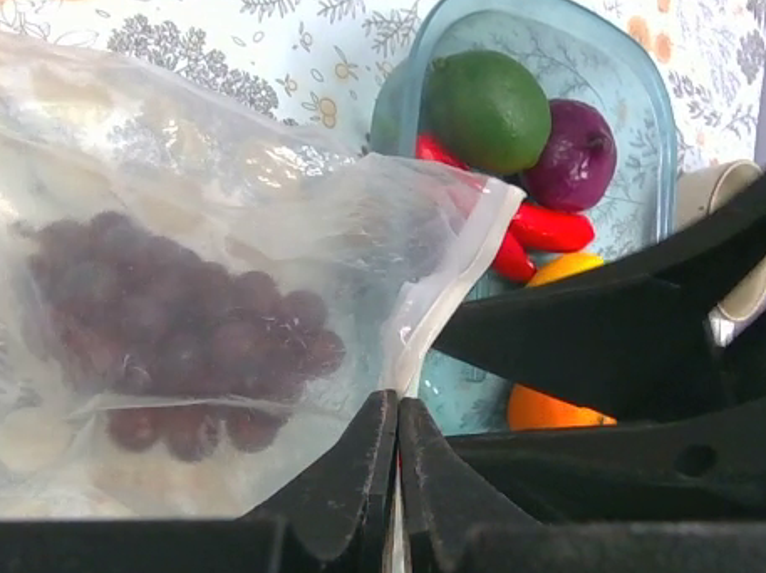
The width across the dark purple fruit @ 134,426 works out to 2.2 cm.
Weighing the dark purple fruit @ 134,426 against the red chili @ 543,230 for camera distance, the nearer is the dark purple fruit.
